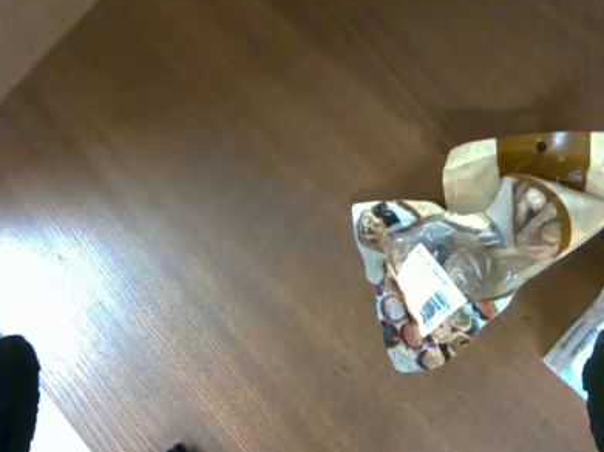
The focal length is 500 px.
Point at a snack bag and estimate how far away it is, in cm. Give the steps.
Pixel: (538, 187)
Edge pixels: (463, 146), (535, 275)
Size in the image = √((535 − 463)² + (275 − 146)²) = 148 px
True size ≈ 10.6 cm
Depth = focal length × true size ÷ size in the image = 500 × 10.6 ÷ 148 = 35.8 cm
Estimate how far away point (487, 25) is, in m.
0.427
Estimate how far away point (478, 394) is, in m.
0.374
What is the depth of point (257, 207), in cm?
42.7
